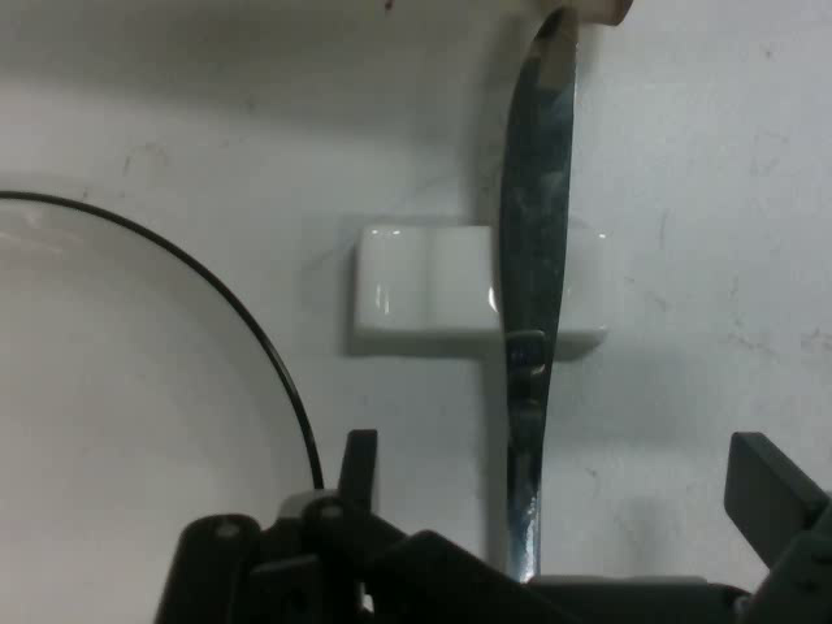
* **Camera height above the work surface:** 23 cm
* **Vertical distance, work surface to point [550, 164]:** 2 cm
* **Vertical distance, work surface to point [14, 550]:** 0 cm
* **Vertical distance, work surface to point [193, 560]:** 11 cm
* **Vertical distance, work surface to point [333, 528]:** 10 cm
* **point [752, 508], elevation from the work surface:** 6 cm
